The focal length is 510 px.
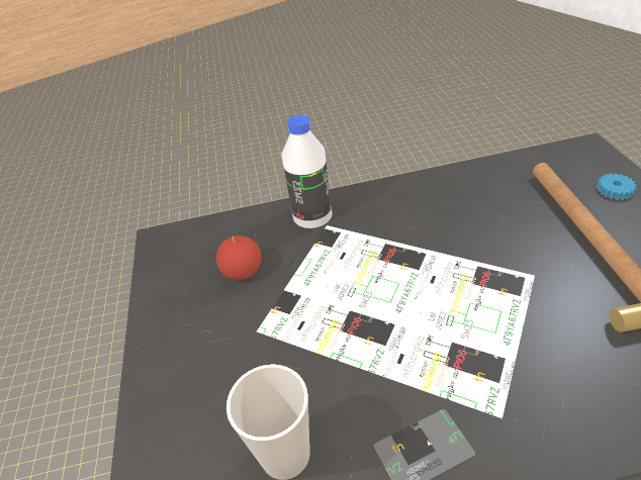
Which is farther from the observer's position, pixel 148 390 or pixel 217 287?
pixel 217 287

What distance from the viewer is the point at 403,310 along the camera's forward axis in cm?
63.6

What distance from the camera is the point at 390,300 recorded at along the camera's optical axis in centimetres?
65.0

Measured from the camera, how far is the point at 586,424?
0.511 meters

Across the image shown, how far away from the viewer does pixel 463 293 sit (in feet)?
2.120

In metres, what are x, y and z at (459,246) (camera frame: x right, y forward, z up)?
(0.194, 0.708, -0.008)

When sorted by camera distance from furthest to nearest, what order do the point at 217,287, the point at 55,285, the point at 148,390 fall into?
the point at 55,285 → the point at 217,287 → the point at 148,390

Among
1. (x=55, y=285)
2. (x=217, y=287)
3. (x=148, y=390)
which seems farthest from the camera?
(x=55, y=285)

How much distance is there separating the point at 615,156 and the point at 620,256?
264 mm

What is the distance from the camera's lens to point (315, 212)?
2.452 ft

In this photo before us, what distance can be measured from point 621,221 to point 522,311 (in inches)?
9.00

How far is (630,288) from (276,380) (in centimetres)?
44.0

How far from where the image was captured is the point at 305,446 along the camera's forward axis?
48.0 centimetres

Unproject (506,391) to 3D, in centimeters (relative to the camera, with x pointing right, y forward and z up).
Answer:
(19.8, 54.5, -16.1)

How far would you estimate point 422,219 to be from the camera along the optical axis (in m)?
0.755

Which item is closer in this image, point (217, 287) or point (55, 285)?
point (217, 287)

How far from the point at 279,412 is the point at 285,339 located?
12.1 centimetres

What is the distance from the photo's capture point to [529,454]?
496 millimetres

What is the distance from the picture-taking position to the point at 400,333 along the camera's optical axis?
61.1 cm

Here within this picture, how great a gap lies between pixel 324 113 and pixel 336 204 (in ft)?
6.366

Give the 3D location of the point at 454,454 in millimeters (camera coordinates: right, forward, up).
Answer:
(131, 503, -210)

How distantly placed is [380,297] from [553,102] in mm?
2253
